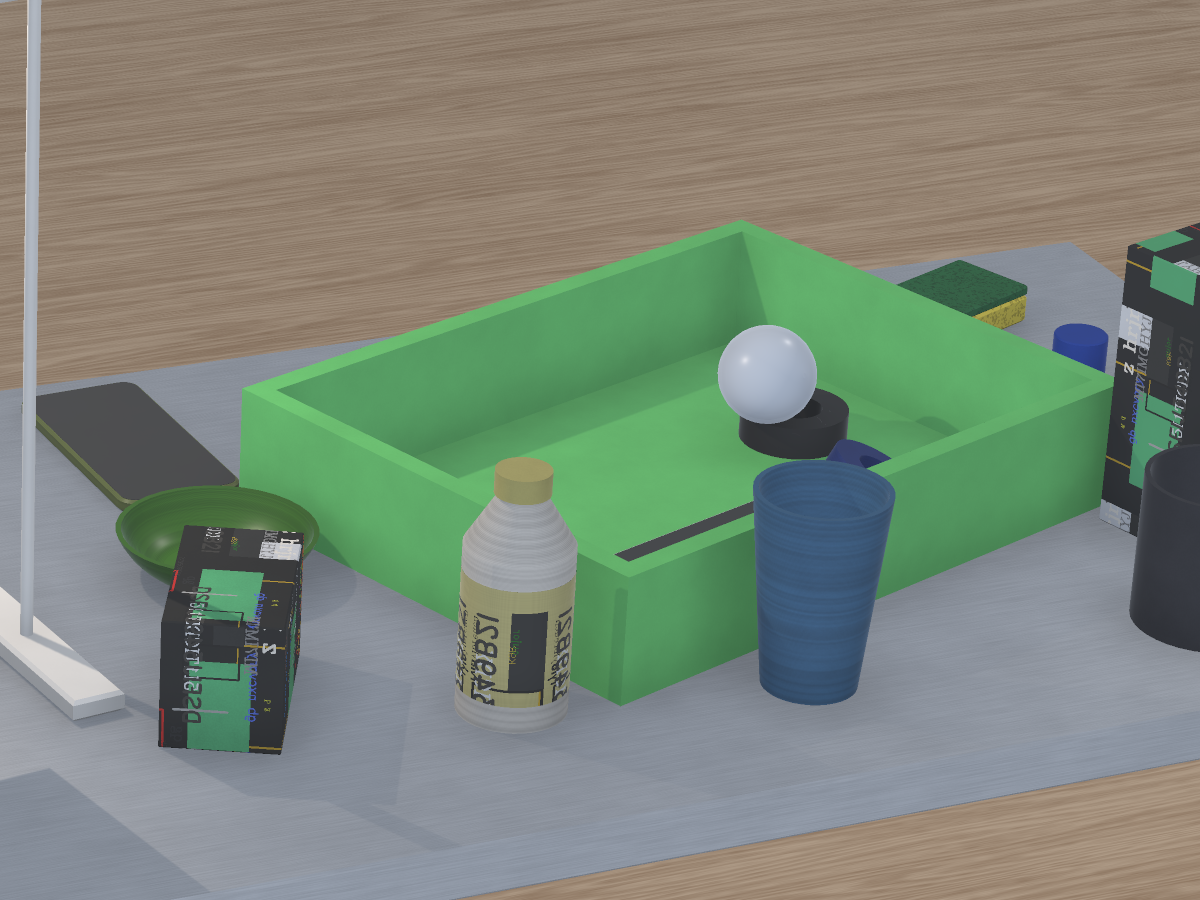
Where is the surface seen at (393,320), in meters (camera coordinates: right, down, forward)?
(-0.191, -0.120, 4.931)

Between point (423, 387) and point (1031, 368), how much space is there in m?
0.347

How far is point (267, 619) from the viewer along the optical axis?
2.683 meters

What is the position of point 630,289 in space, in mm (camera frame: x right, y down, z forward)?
(18, -94, 3121)

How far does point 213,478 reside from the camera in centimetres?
297.9

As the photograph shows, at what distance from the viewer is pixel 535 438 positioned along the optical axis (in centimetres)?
306.5

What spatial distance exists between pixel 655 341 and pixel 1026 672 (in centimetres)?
41.5

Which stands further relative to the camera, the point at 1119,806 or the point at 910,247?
the point at 910,247

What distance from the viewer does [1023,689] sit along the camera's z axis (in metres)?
2.818

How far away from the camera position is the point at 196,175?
522.8 centimetres

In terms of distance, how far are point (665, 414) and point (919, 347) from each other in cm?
15.3

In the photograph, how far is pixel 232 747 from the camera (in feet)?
8.870

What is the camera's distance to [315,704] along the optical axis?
9.047ft

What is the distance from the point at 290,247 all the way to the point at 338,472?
7.219ft

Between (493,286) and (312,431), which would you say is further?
(493,286)

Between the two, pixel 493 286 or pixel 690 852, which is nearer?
pixel 690 852

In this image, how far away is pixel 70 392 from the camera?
10.084ft
